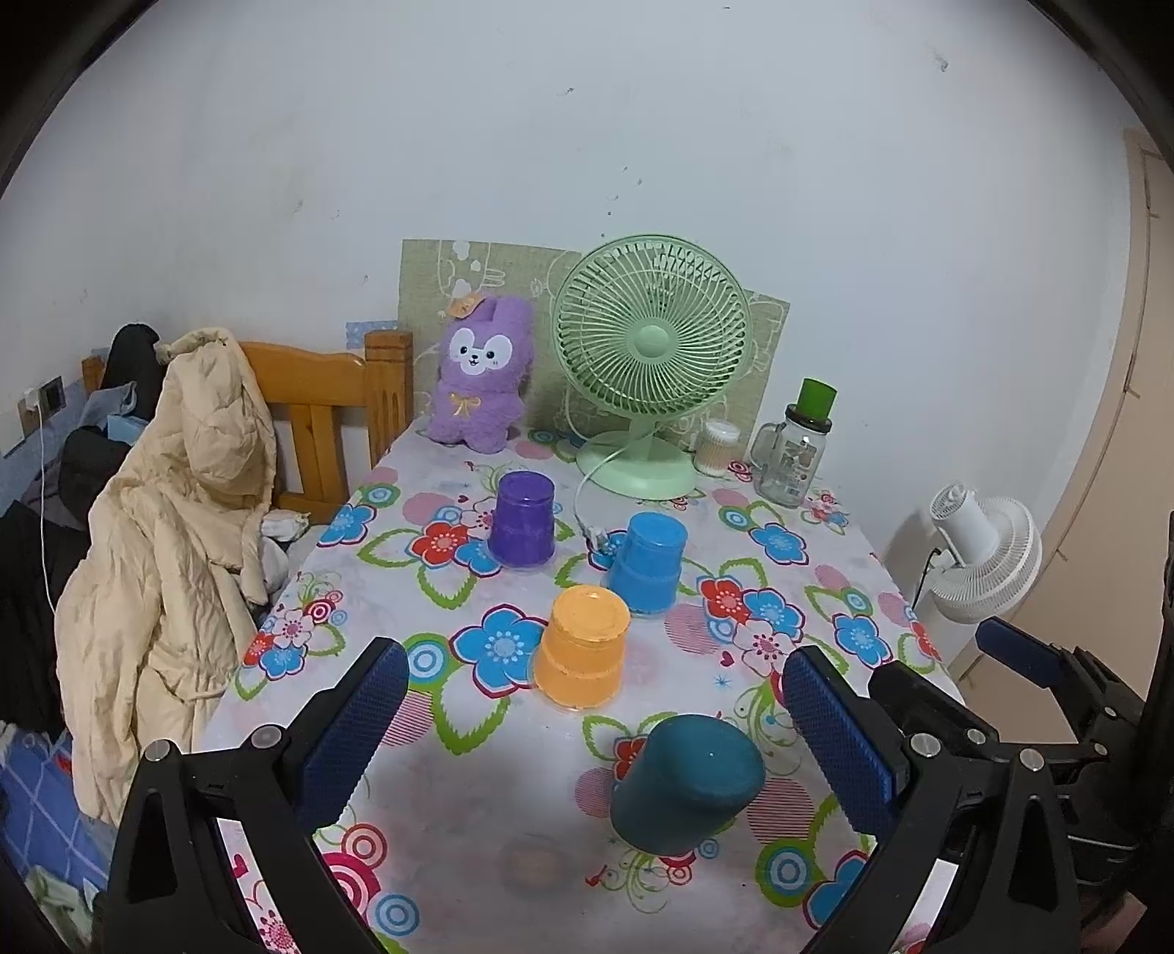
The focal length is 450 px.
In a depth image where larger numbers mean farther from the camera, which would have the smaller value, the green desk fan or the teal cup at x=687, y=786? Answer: the teal cup
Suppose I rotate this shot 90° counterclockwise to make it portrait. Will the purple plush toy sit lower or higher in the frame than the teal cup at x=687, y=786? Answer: lower
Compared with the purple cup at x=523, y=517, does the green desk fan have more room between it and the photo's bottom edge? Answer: yes
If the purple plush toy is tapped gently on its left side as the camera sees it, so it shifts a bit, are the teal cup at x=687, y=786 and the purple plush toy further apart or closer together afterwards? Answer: closer together
